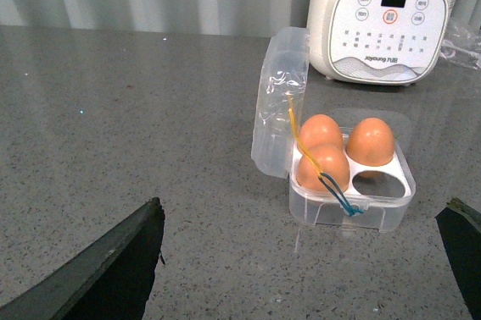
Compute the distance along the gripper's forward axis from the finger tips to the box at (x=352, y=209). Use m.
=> The box at (x=352, y=209): 0.114 m.
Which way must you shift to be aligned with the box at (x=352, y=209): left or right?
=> Pretty sure it's right.
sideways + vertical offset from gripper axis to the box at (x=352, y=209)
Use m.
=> The gripper should go 0.052 m right and 0.101 m down.
